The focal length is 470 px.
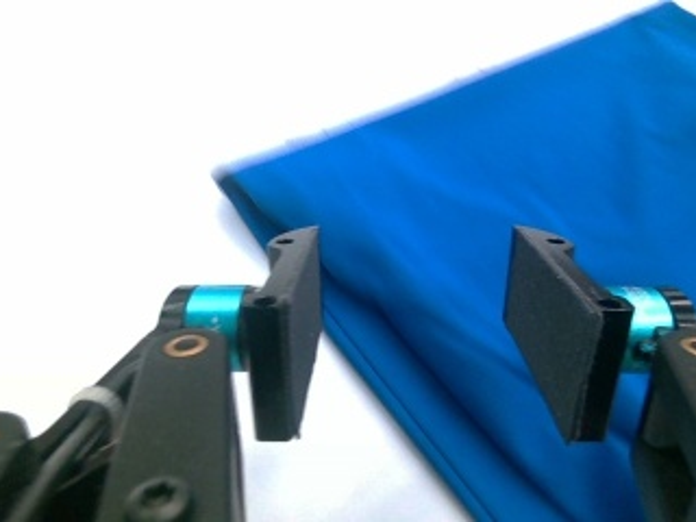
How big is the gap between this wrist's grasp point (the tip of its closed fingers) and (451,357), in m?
0.058

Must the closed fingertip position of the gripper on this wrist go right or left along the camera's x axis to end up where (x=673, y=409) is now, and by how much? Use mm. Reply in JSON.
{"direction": "right", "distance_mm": 30}

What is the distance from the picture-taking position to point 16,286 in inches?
6.24

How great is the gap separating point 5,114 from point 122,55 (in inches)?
2.39

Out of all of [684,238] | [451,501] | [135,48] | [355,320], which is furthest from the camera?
[135,48]

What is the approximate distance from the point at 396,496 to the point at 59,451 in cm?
9.8

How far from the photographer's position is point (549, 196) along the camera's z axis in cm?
22.0

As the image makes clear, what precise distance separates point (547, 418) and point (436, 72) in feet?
0.636

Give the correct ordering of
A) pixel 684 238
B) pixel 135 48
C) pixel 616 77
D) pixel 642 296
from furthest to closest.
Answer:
pixel 616 77
pixel 135 48
pixel 684 238
pixel 642 296

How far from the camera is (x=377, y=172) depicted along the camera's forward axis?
0.209 meters

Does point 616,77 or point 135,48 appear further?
point 616,77

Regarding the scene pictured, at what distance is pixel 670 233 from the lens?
0.709 ft

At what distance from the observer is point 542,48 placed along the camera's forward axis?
29.4 centimetres

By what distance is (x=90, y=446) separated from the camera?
0.213ft

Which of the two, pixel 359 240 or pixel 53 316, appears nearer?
pixel 53 316

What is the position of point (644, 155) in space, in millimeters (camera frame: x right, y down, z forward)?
(161, -57, 246)

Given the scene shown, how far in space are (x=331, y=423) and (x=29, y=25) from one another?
244mm

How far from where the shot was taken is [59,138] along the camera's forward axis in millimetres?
199

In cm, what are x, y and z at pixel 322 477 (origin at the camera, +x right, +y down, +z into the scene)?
(-0.7, 6.2, 13.5)

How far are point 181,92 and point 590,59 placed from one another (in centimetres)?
24.8

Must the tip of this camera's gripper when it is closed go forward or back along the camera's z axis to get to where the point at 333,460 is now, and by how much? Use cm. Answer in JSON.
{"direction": "forward", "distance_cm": 2.6}

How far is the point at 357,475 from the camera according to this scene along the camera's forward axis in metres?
0.137

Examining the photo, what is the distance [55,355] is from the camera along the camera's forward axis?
14.7cm

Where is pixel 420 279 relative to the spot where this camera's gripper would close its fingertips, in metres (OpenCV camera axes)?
(0.011, -0.001, 0.064)

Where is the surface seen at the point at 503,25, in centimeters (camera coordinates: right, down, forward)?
(10.4, -15.7, 30.7)

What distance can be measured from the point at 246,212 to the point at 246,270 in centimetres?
2.7

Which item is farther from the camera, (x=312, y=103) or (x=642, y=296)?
(x=312, y=103)
